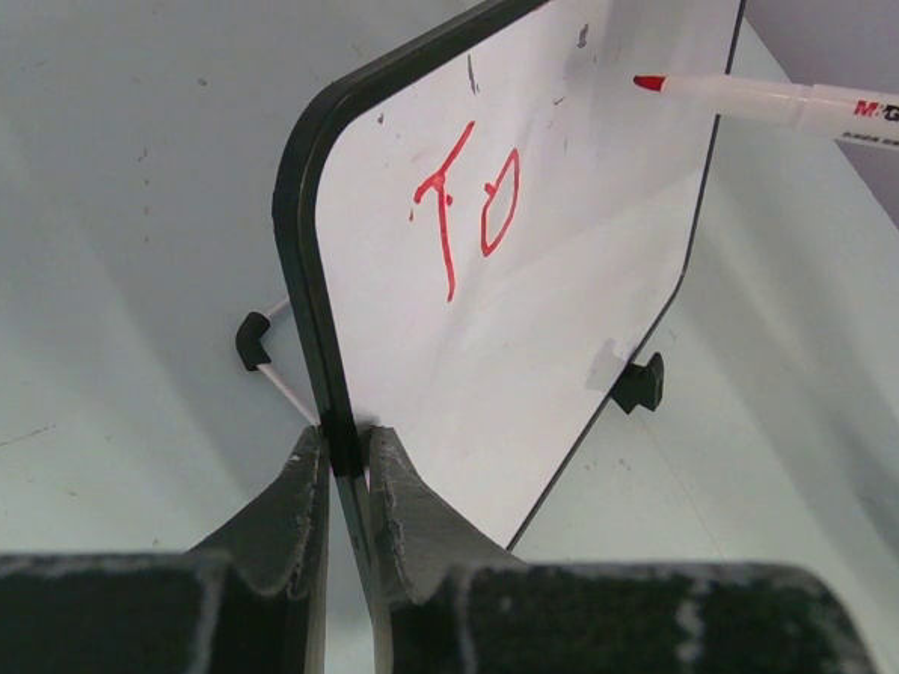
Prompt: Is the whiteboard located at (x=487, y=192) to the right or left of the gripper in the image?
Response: Right.

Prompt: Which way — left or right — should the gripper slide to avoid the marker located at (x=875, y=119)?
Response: Left.

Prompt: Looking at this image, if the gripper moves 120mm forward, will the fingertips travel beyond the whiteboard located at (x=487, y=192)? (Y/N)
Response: Y.

